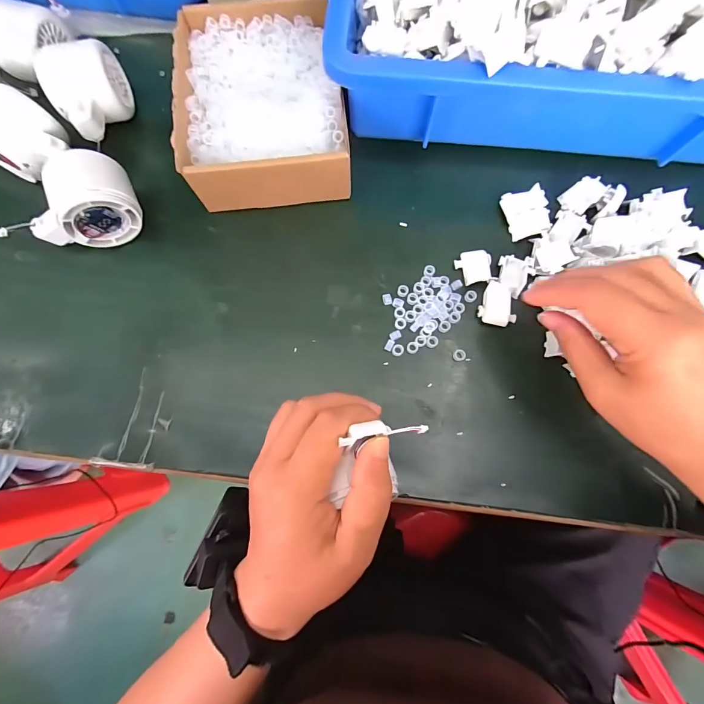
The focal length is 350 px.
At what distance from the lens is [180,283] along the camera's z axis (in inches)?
11.83

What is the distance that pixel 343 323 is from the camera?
0.945 feet

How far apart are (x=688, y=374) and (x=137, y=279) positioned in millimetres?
384

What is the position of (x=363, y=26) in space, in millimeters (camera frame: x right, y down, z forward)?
(9, -238, 248)

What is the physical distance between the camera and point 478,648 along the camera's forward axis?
0.995 ft

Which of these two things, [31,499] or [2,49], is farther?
[31,499]

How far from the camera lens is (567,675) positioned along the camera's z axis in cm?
35.2

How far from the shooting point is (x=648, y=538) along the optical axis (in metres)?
0.39

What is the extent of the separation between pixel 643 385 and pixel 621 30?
0.825ft

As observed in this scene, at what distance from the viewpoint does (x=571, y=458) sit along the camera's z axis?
0.27 m

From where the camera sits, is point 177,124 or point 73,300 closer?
point 177,124

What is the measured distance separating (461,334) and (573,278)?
0.09 m

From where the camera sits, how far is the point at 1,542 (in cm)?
59.3

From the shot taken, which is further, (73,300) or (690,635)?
(690,635)

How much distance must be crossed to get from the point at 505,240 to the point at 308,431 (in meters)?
0.24

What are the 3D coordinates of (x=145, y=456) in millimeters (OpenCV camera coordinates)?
(-152, 76, 261)

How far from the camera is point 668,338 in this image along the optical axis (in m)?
0.17

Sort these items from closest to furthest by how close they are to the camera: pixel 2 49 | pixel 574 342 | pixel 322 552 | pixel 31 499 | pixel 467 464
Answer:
1. pixel 322 552
2. pixel 574 342
3. pixel 467 464
4. pixel 2 49
5. pixel 31 499

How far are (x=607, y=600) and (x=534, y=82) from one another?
0.51 m

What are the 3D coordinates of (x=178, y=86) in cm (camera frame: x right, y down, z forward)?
(-13.9, -21.3, 27.3)

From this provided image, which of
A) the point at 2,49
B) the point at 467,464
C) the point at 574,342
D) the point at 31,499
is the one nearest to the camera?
the point at 574,342

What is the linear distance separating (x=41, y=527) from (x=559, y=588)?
83.8cm

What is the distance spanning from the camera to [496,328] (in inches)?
11.22
